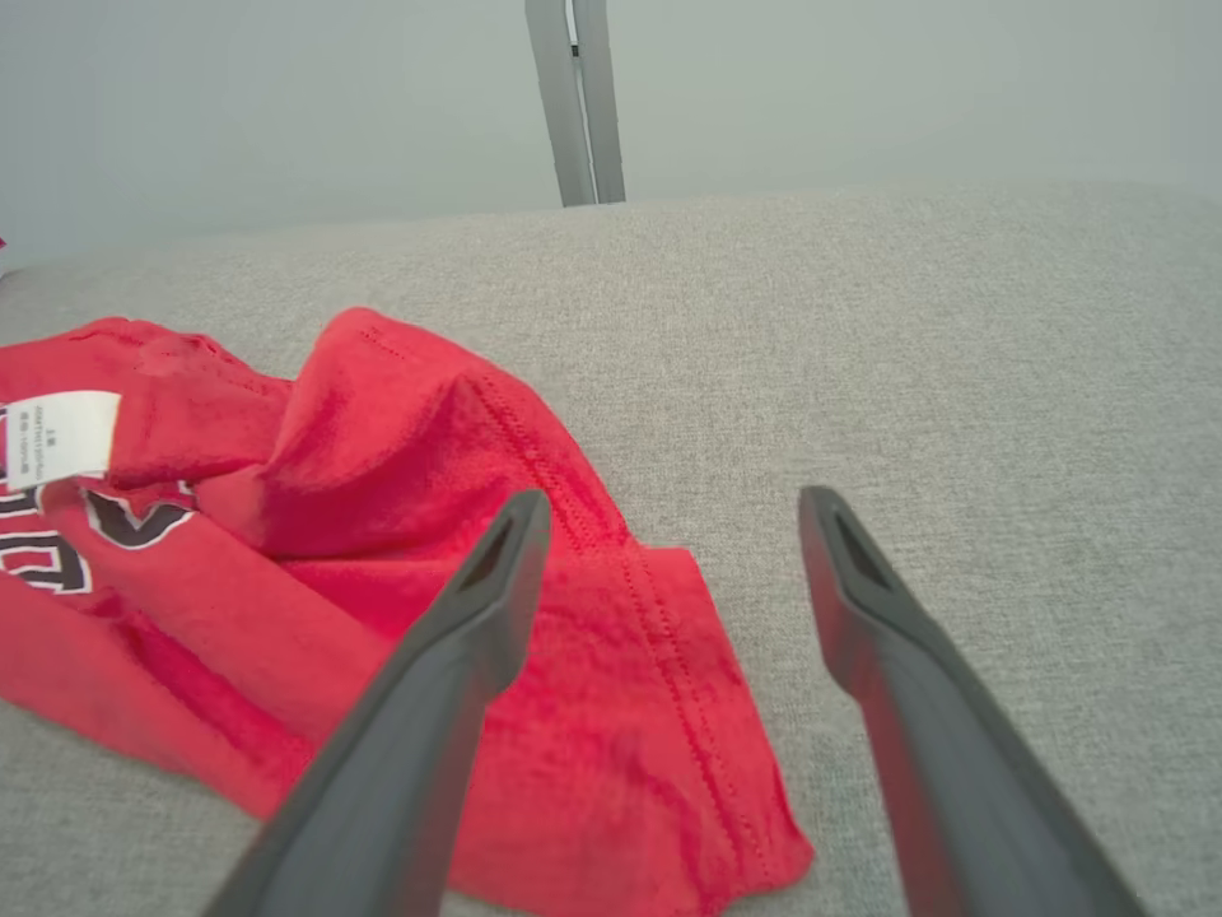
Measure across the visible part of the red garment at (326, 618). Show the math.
True size ≈ 13.4 cm
Opposite edges: (255, 813), (431, 335)
Apparent size = √((431 - 255)² + (813 - 335)²) = 509 px
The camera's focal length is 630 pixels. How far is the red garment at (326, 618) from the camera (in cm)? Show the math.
Depth = focal length · true size / apparent size = 630 · 13.4 / 509 = 16.6 cm
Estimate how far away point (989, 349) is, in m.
0.253
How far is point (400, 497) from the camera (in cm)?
17.7
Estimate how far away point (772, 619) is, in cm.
17.6
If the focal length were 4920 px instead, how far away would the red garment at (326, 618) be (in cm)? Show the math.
Depth = focal length · true size / apparent size = 4920 · 13.4 / 509 = 129.5 cm
